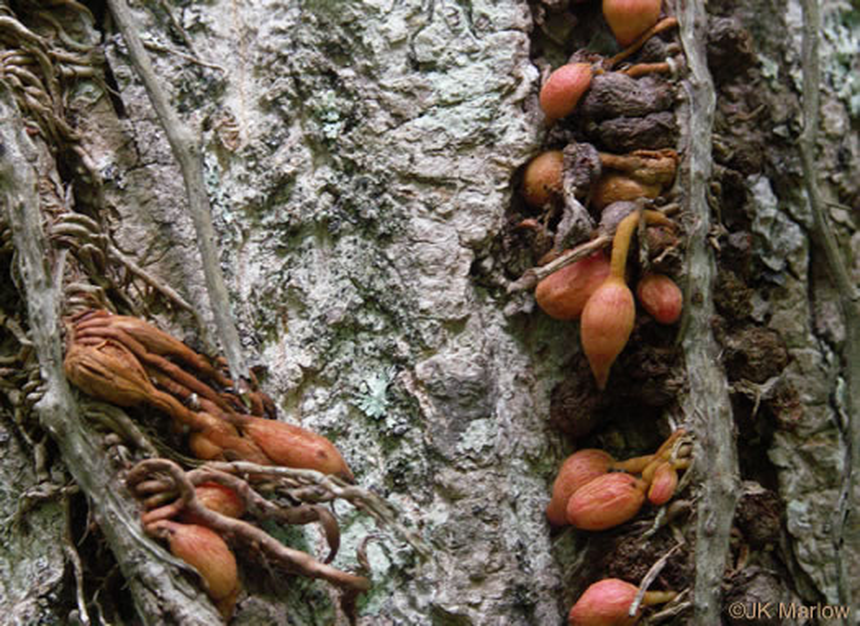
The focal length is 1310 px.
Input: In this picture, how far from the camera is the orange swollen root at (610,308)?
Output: 10.4 inches
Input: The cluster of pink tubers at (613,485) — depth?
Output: 10.4 inches
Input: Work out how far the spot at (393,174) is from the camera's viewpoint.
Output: 11.2 inches
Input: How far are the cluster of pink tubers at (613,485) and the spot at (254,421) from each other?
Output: 2.9 inches
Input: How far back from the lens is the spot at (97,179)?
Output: 11.2 inches
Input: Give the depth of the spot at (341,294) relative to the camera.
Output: 11.2 inches
